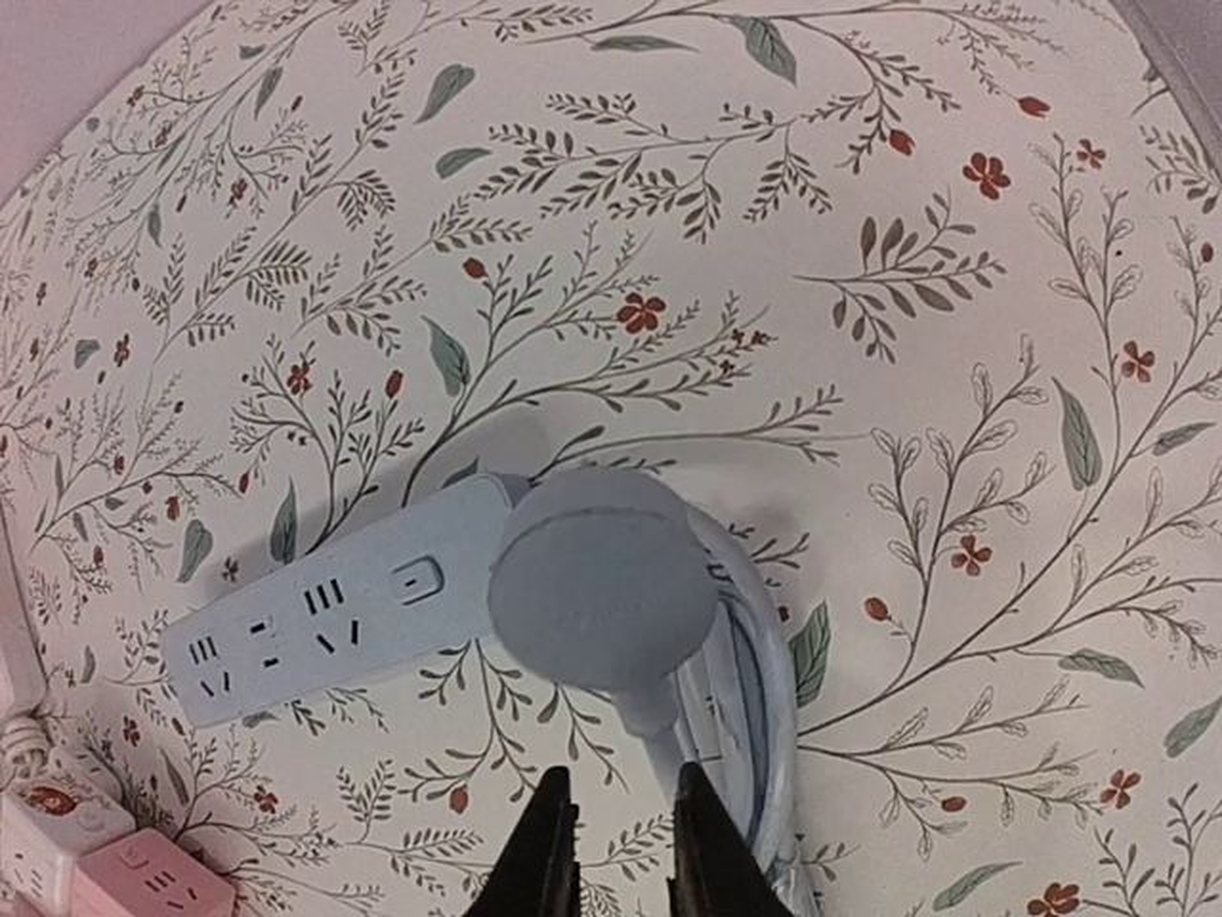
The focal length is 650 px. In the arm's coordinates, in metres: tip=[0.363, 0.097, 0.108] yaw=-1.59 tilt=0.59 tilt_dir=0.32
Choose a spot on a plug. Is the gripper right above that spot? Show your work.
Plug: at (142, 877)
Spot straight below the gripper: (683, 680)
Gap right in the image ≈ -0.232 m
Gap up in the image ≈ -0.116 m
Image right, in the arm's axes = (cos(yaw), sin(yaw)) = (cos(-1.59), sin(-1.59)) = (-0.019, -1.000)
Image up, in the arm's axes = (-sin(yaw), cos(yaw)) = (1.000, -0.019)
Move = gap right * image right + gap up * image up = -0.232 * (-0.019, -1.000) + (-0.116) * (1.000, -0.019) = (-0.112, 0.234) m
Target = tip + move = (0.363, 0.097) + (-0.112, 0.234) = (0.251, 0.331) m
Distance to move = sqrt((-0.112)^2 + 0.234^2) = 0.259 m
Lined up (within 0.02 m)? 0.259 >= 0.02, so no
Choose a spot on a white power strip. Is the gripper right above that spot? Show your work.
White power strip: at (392, 593)
Spot straight below the gripper: (683, 680)
Gap right in the image ≈ -0.086 m
Gap up in the image ≈ 0.023 m
Image right, in the arm's axes = (cos(yaw), sin(yaw)) = (cos(-1.59), sin(-1.59)) = (-0.019, -1.000)
Image up, in the arm's axes = (-sin(yaw), cos(yaw)) = (1.000, -0.019)
Move = gap right * image right + gap up * image up = -0.086 * (-0.019, -1.000) + 0.023 * (1.000, -0.019) = (0.025, 0.086) m
Target = tip + move = (0.363, 0.097) + (0.025, 0.086) = (0.388, 0.183) m
Distance to move = sqrt(0.025^2 + 0.086^2) = 0.090 m
Lined up (within 0.02 m)? 0.090 >= 0.02, so no
